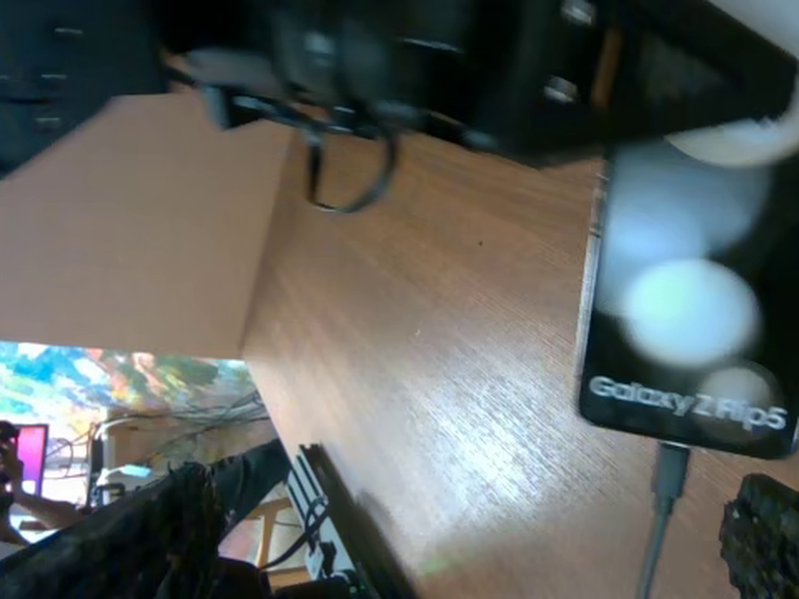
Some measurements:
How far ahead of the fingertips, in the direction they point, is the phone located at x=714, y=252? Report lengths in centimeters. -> Looks like 9 centimeters.
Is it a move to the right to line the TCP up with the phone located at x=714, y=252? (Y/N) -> Y
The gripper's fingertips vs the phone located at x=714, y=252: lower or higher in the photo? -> In the photo, the gripper's fingertips appear lower than the phone located at x=714, y=252.
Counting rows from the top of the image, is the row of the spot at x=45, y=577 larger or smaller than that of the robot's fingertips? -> The row number is larger for the spot at x=45, y=577.
